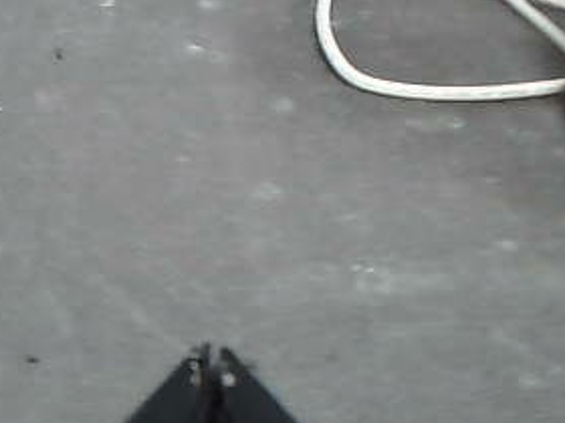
Which of the spot at pixel 170,33 and the spot at pixel 109,125 is at the greater distance from the camera? Answer: spot at pixel 170,33
Let me check the distance from the spot at pixel 273,331 to the spot at pixel 394,49. Report lengths in inches. Digits only. Answer: 10.9
Am I right that the spot at pixel 453,53 is closer to the camera than the spot at pixel 273,331, or not? Write 1 for yes and 0 for no. Answer: 0
Find the depth of the spot at pixel 247,307. Report lengths in inches. Digits only. Answer: 13.2
What's the distance from my viewpoint to the spot at pixel 394,49? Report lengths in inches. Digits only. Answer: 21.9
Need depth of the spot at pixel 172,41 from the camera. Report lengths in inches. Digits only. Answer: 20.9
